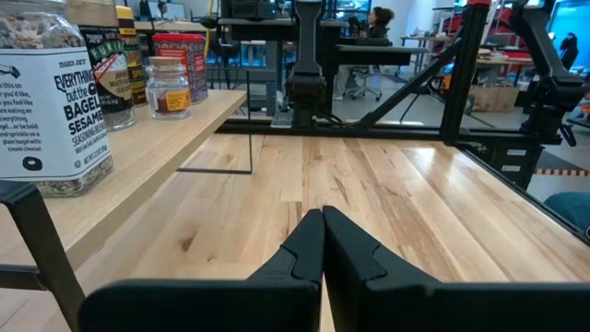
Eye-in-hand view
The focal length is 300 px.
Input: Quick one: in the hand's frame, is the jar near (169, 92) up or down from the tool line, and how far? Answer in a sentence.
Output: In the wrist camera image, the vertical offset of the jar near (169, 92) from the gripper's pointing line is 25 mm up.
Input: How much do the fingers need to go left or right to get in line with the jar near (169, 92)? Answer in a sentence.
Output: Centering the tool tip on the jar near (169, 92) calls for a sideways translation of 142 mm to the left.
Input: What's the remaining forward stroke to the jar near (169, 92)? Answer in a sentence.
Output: Counting only the direction the gripper points, the jar near (169, 92) is ahead of the jaw tips by 216 mm.
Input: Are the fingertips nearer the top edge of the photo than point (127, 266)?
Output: Yes.
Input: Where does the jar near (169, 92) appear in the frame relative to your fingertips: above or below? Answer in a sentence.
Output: The jar near (169, 92) appears above the fingertips in the frame.
